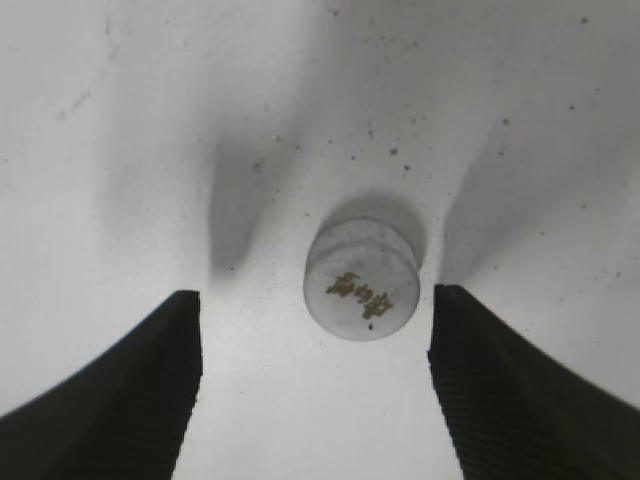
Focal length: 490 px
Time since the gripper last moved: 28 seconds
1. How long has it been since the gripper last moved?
28 seconds
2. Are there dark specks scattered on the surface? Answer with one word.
Yes
3. I need to know which of the cap located at 360,280 and pixel 105,440 is farther from the camera.
the cap located at 360,280
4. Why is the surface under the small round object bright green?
The surface isn't green; it's a pale whitish grey.
5. Estimate the distance between the camera and pixel 479,39.
approximately 101 mm
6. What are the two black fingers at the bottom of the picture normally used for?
Gripping and picking things up
